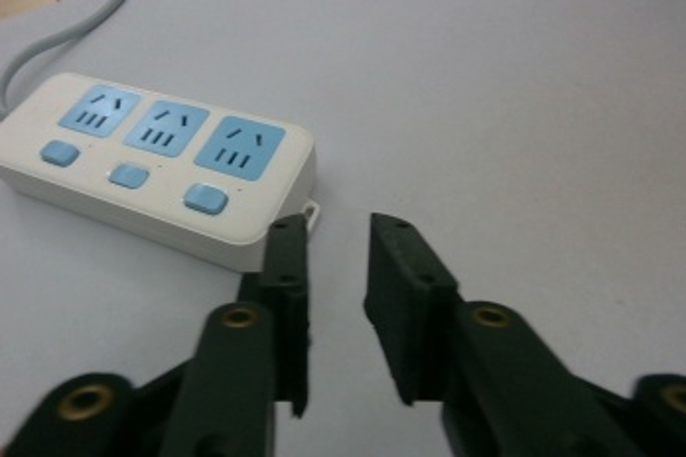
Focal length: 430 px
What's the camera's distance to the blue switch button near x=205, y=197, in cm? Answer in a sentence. Relative to the camera, the blue switch button near x=205, y=197 sits at a depth of 18.6 centimetres.
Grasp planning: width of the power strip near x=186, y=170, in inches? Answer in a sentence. To fit around the power strip near x=186, y=170, the fingers should spread 2.9 inches.
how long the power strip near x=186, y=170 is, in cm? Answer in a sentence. The estimated length of the power strip near x=186, y=170 is 17.3 centimetres.
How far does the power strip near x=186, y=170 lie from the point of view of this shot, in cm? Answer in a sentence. The power strip near x=186, y=170 has a depth from the camera of 19.7 centimetres.
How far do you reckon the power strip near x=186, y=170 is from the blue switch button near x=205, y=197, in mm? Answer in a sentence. A string stretched from the power strip near x=186, y=170 to the blue switch button near x=205, y=197 would measure 21 millimetres.
